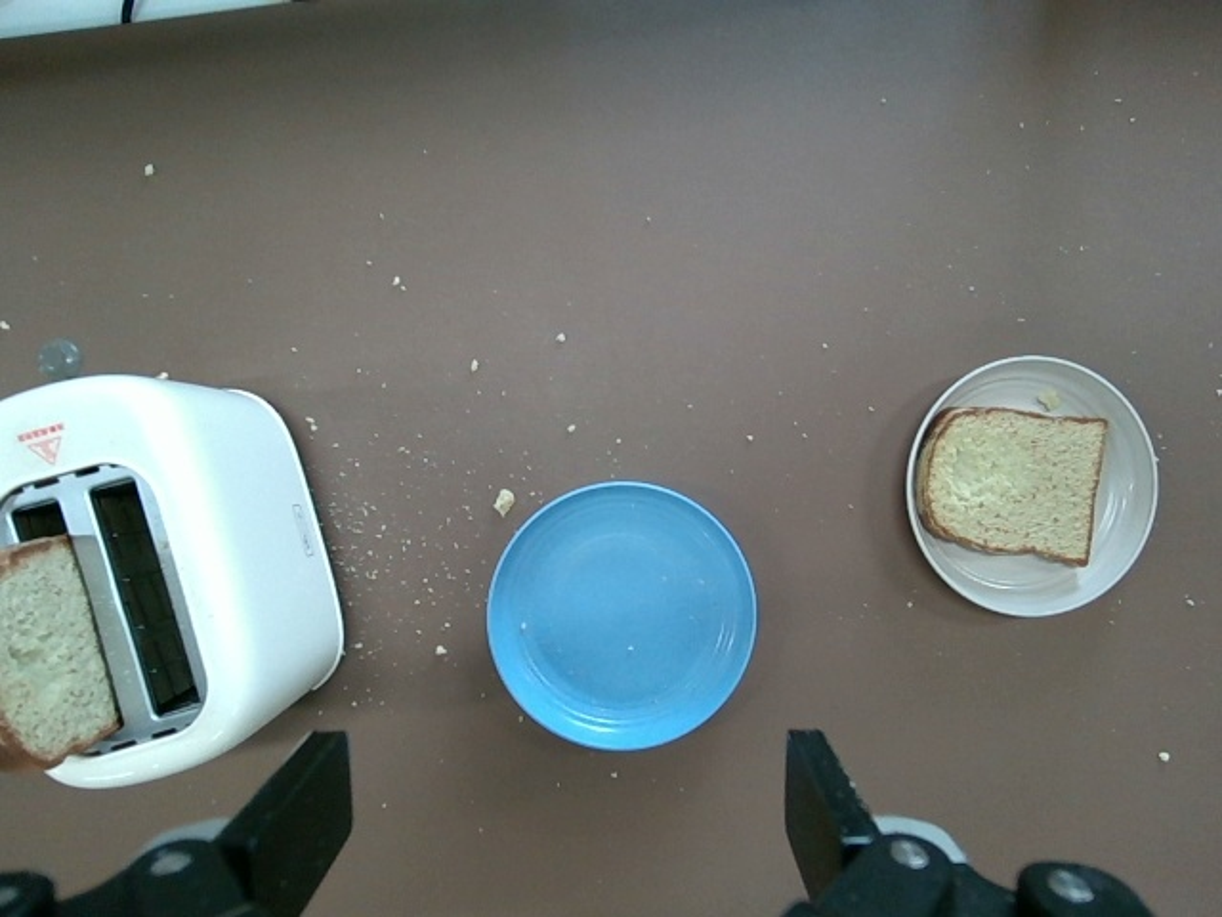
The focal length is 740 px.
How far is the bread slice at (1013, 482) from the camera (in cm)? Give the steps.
Real span ~ 13.9 cm
Opposite edges: (917, 470), (1097, 493)
Apparent span = sqrt((1097 - 917)**2 + (493 - 470)**2) = 181 px
Distance = focal length * real span / apparent span = 740 * 13.9 / 181 = 56.8 cm
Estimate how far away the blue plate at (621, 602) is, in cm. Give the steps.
Real span ~ 19.7 cm
Opposite edges: (621, 482), (621, 749)
Apparent span = 749 - 482 = 267 px
Distance = focal length * real span / apparent span = 740 * 19.7 / 267 = 54.6 cm
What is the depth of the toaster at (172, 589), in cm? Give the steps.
Real span ~ 21.1 cm
Opposite edges: (129, 377), (208, 759)
Apparent span = sqrt((208 - 129)**2 + (759 - 377)**2) = 390 px
Distance = focal length * real span / apparent span = 740 * 21.1 / 390 = 40.0 cm
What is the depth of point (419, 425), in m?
0.558
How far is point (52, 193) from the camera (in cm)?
54.4
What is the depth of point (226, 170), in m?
0.550
